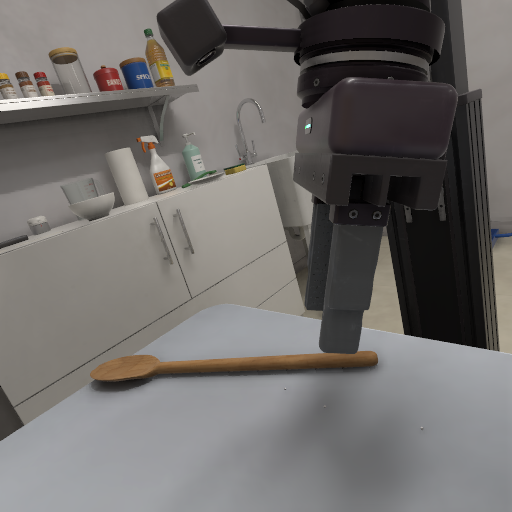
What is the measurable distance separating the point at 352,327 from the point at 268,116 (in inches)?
91.60

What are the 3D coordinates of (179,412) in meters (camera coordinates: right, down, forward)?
(-0.064, 0.132, 0.282)

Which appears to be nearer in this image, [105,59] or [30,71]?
[30,71]

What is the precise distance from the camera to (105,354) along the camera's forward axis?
1039mm

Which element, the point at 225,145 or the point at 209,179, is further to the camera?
the point at 225,145

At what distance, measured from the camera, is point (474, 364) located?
9.54 inches

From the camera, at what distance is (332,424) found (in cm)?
22.7

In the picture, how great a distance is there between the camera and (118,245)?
3.487ft

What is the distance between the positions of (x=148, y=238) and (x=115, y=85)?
2.330 ft

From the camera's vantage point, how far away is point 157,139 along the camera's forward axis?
5.602 ft

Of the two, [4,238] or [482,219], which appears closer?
[482,219]

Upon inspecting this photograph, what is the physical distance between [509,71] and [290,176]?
1.448 m

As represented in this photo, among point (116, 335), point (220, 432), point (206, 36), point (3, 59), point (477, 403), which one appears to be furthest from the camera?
point (3, 59)

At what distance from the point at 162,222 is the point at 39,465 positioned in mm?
958

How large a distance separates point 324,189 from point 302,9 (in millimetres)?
92

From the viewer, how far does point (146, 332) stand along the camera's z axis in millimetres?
1134

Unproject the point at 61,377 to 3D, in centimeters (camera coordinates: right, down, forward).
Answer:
(-55.4, 34.6, 95.4)

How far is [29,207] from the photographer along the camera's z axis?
1.325 m

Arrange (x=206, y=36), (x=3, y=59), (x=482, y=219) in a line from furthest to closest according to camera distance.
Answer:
(x=3, y=59) > (x=482, y=219) > (x=206, y=36)

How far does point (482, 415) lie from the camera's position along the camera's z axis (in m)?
0.203

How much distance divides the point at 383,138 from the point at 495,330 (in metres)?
0.770

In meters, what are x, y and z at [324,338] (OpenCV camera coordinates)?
(0.037, 0.045, 0.181)

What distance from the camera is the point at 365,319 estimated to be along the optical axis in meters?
1.684
